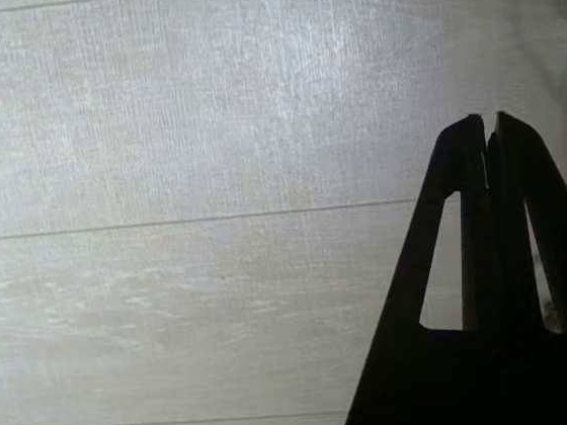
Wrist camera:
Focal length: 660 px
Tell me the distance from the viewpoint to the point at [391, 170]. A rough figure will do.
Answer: Maybe 548 mm.
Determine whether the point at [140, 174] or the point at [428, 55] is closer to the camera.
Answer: The point at [428, 55], by the look of it.
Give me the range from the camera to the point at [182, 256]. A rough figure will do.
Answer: It's 622 mm away.
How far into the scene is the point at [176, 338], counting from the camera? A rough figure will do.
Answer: It's roughly 647 mm from the lens.
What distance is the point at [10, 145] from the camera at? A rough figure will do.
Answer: 638 mm or so.
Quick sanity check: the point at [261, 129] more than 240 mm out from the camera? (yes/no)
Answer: Yes
